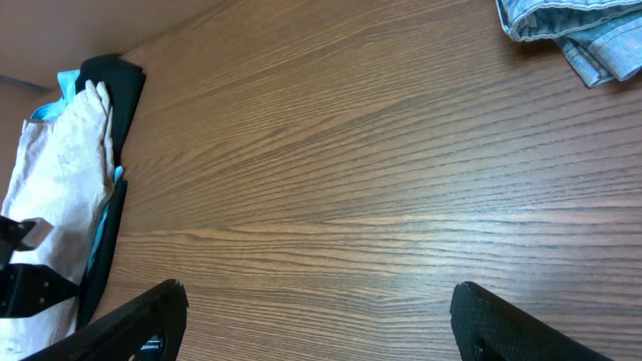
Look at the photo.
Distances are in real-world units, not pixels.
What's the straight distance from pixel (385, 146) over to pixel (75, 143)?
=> 58.6 centimeters.
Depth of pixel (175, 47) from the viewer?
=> 57.6 centimeters.
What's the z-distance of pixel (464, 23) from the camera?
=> 32.2 centimeters.
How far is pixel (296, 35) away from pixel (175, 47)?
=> 27.0 centimeters.
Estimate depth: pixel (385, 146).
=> 33.2 centimeters.
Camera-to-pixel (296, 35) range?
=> 43.4 centimeters.
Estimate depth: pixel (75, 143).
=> 60.0 centimeters.
